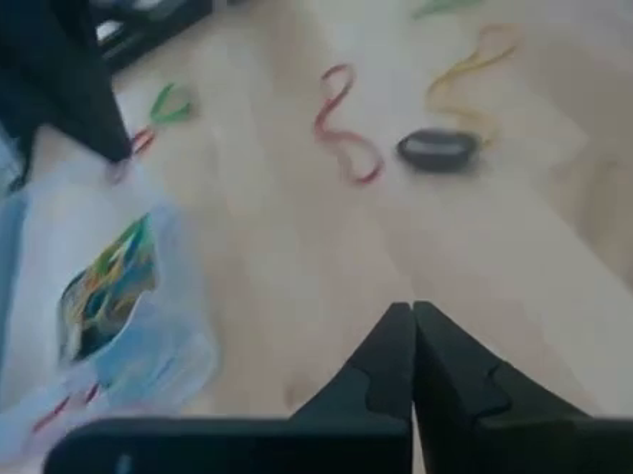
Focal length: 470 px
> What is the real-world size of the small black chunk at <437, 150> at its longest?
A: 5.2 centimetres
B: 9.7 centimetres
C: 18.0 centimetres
A
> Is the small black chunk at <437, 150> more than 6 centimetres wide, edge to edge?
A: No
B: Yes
A
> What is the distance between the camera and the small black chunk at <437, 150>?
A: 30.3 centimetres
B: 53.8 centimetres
A
